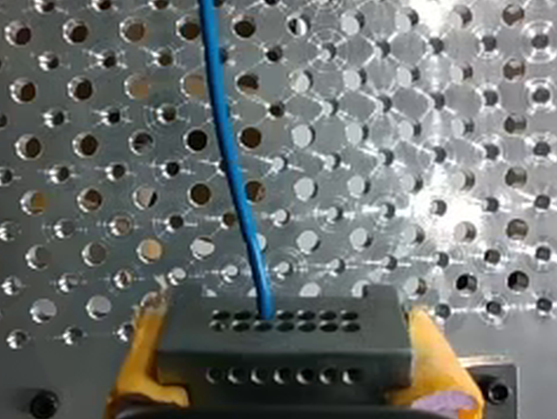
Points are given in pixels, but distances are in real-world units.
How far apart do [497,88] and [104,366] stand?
0.592ft

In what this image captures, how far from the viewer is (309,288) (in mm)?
269

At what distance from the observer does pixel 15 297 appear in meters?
0.259

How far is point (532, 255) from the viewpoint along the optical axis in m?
0.274

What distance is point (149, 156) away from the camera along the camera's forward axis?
26.0 cm

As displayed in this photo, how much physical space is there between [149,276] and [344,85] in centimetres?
10.1

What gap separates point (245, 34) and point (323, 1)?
31mm

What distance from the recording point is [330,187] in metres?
0.266

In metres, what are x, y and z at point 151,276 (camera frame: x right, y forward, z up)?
(-0.047, 0.263, -0.025)

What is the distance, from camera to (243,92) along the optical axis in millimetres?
262

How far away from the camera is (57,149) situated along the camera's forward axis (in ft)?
0.845

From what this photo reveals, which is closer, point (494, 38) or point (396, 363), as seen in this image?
point (396, 363)

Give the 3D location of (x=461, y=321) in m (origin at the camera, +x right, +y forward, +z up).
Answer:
(0.071, 0.273, -0.043)

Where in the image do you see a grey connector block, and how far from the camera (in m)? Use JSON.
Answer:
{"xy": [285, 356], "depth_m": 0.109}

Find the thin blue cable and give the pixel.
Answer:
[229,135]

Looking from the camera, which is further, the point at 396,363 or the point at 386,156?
the point at 386,156

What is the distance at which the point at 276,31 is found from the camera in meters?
0.261

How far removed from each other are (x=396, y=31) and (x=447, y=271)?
9.2 centimetres
